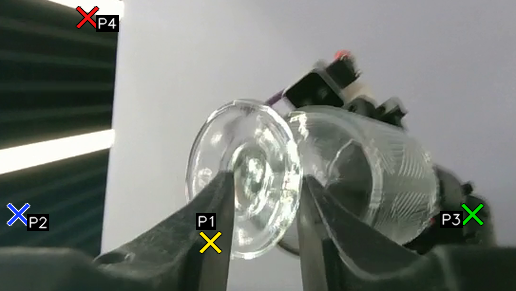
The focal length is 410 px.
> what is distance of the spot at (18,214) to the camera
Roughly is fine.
2.0 meters
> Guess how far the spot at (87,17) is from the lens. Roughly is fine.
2.3 meters
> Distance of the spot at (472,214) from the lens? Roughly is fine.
0.4 meters
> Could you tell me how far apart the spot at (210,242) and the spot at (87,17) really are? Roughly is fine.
2.5 meters
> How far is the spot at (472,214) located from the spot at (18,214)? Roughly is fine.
2.1 meters
